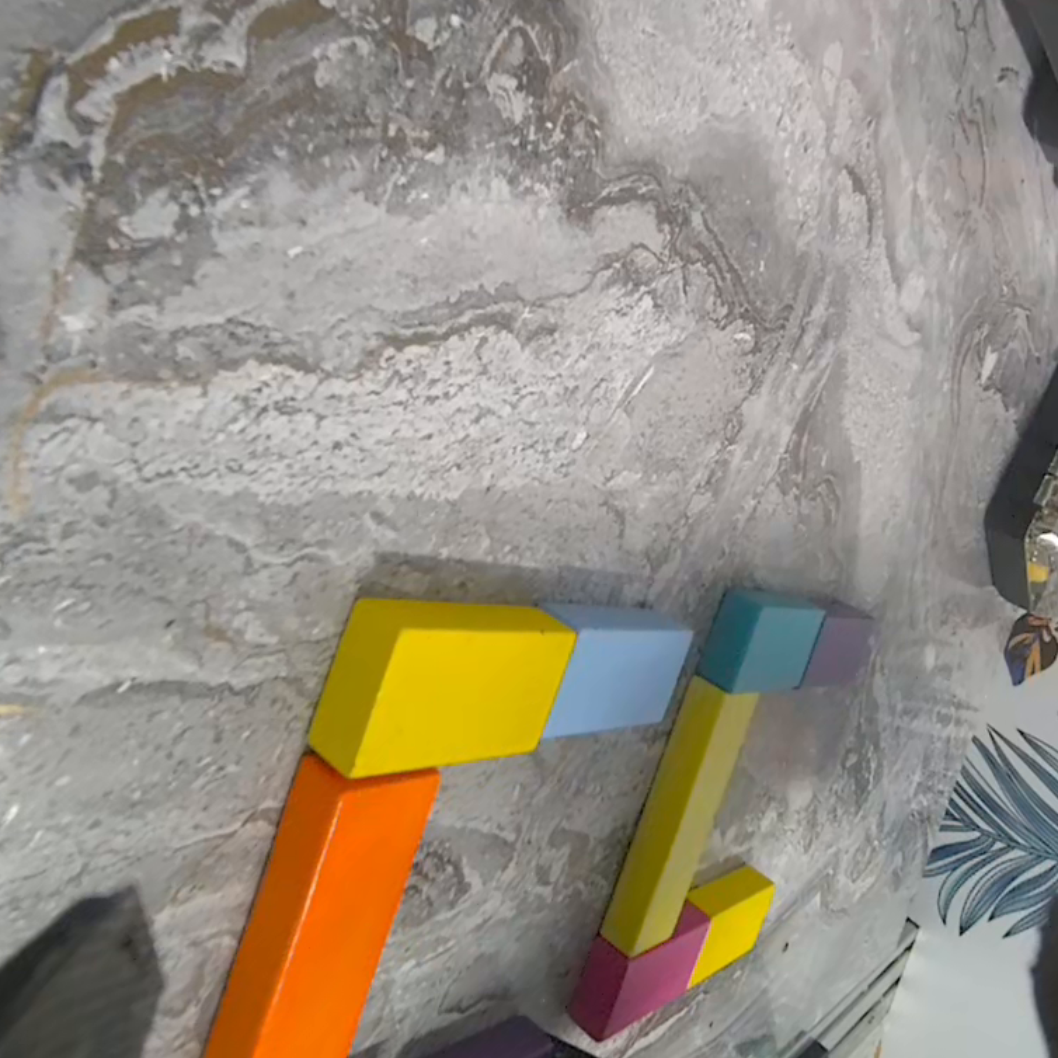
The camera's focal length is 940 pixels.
The teal block located at (768,626) and the orange block located at (327,890): which is further from the camera? Answer: the teal block
Jaw opening for the short yellow block located at (439,691)? Report lengths in cm. Answer: 3.4cm
